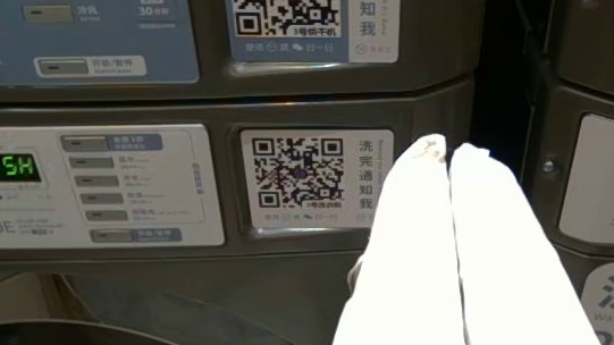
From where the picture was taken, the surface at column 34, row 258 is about 0.557 m away.
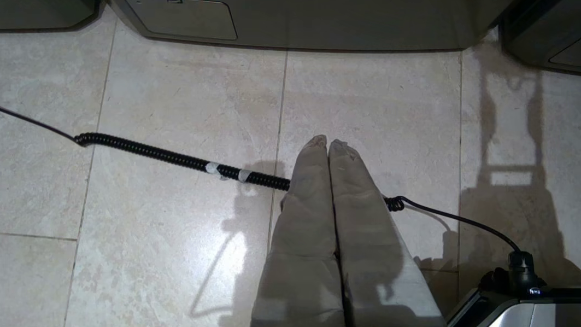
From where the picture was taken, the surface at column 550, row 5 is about 0.547 m away.
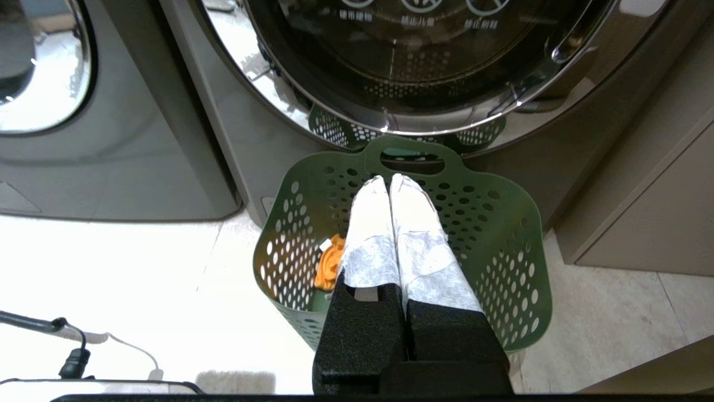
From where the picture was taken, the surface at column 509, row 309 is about 0.558 m away.
